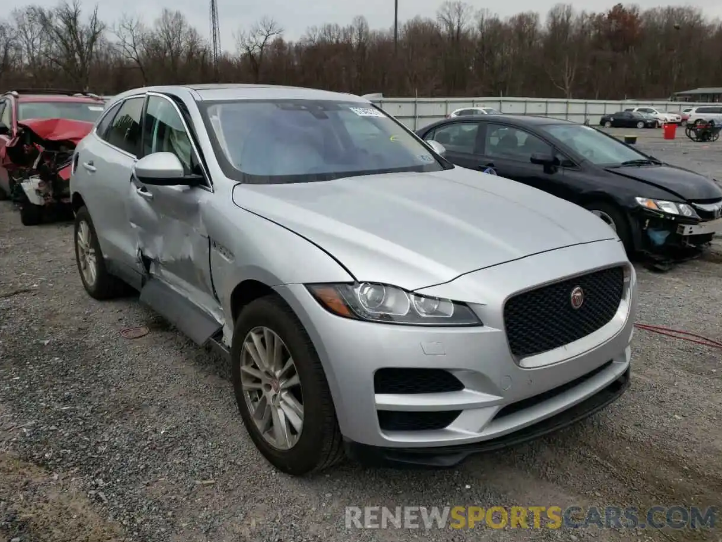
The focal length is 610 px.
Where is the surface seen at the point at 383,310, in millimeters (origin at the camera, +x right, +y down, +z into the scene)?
(84, 149, 2313)

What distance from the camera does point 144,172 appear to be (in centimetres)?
325

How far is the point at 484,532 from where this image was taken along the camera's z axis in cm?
246

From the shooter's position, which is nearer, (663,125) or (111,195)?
(111,195)

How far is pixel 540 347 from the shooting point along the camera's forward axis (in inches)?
95.9

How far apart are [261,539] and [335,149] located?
2225 millimetres

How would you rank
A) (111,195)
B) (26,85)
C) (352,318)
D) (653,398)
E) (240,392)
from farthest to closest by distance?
1. (26,85)
2. (111,195)
3. (653,398)
4. (240,392)
5. (352,318)

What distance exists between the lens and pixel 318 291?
7.85 ft

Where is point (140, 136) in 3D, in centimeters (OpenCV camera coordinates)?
(-155, -94, 425)

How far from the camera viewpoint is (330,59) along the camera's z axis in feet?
230

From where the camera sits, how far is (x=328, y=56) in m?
71.0

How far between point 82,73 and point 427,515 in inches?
2633

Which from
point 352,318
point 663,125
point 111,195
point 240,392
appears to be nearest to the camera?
point 352,318

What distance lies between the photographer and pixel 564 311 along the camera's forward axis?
2.51 metres

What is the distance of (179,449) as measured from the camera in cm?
303

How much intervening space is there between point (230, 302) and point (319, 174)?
0.91 metres

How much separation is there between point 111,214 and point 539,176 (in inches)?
174

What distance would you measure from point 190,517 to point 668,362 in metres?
3.17

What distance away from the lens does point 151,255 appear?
3.92m

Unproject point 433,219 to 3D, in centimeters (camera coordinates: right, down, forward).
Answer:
(33, -24, 278)

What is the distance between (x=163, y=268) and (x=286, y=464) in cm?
169

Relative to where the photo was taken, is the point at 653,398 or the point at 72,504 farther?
the point at 653,398

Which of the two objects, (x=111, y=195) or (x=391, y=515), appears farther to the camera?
(x=111, y=195)
